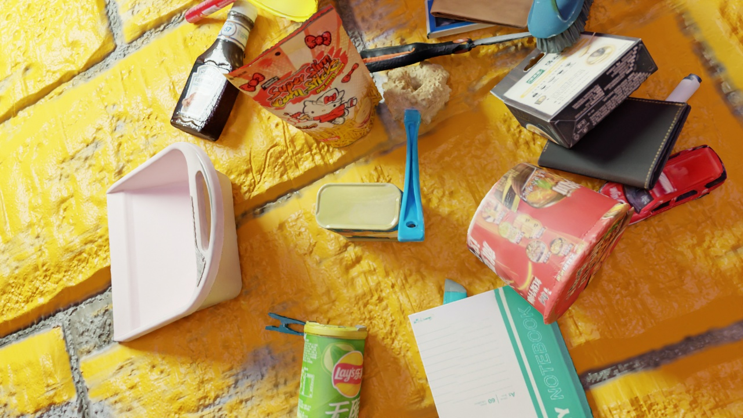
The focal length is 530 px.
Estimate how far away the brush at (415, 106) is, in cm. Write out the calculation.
Edges: (411, 65), (423, 240)
True size across the line of sight ≈ 19.0 cm
Size in pixels = √((423 − 411)² + (240 − 65)²) = 175 px
Depth = focal length × true size / size in pixels = 530 × 19.0 / 175 = 57.5 cm
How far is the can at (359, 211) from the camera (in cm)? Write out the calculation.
Edges: (315, 211), (400, 211)
True size across the line of sight ≈ 9.6 cm
Size in pixels = 400 − 315 = 85 px
Depth = focal length × true size / size in pixels = 530 × 9.6 / 85 = 59.9 cm
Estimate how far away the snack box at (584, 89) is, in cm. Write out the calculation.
Edges: (532, 132), (636, 38)
True size across the line of sight ≈ 14.7 cm
Size in pixels = √((636 − 532)² + (132 − 38)²) = 140 px
Depth = focal length × true size / size in pixels = 530 × 14.7 / 140 = 55.6 cm
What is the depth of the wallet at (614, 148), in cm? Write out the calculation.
Edges: (545, 145), (675, 144)
True size across the line of sight ≈ 13.4 cm
Size in pixels = √((675 − 545)² + (145 − 144)²) = 130 px
Depth = focal length × true size / size in pixels = 530 × 13.4 / 130 = 54.6 cm
